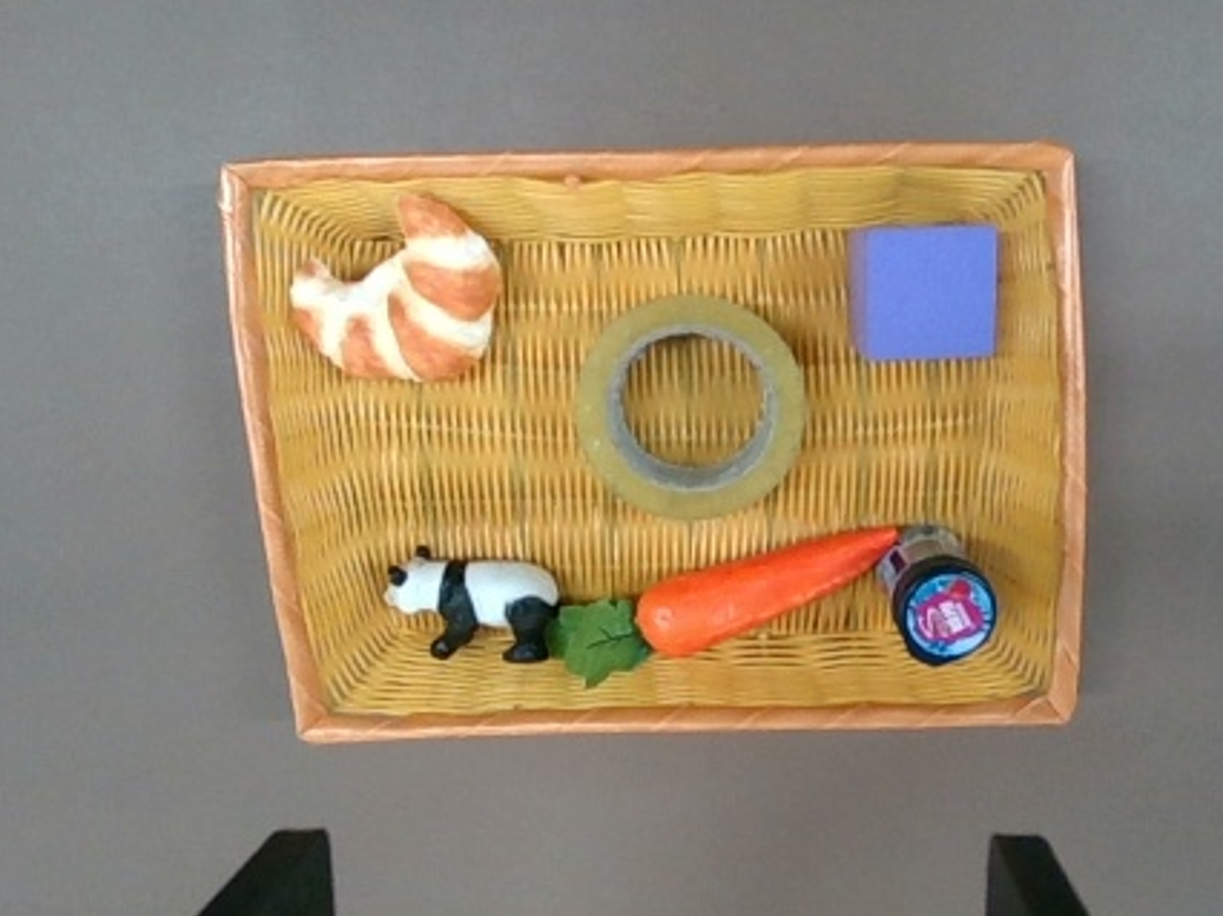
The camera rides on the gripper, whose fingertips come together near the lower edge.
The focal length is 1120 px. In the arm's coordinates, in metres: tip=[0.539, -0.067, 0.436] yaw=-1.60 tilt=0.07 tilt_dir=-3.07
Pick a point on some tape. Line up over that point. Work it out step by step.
Tape: at (673, 489)
Going straight down, the gripper lands at: (703, 475)
Error right in the picture ≈ -0.015 m
Error up in the picture ≈ -0.004 m
Picture right, in the arm's axes = (cos(yaw), sin(yaw)) = (cos(-1.60), sin(-1.60)) = (-0.029, -1.000)
Picture up, in the arm's axes = (-sin(yaw), cos(yaw)) = (1.000, -0.029)
Move = error right * picture right + error up * picture up = -0.015 * (-0.029, -1.000) + (-0.004) * (1.000, -0.029) = (-0.004, 0.015) m
Target = tip + move = (0.539, -0.067) + (-0.004, 0.015) = (0.535, -0.052) m
Distance to move = sqrt((-0.004)^2 + 0.015^2) = 0.016 m
Lined up before the move (within 0.02 m)? 0.016 < 0.02, so yes
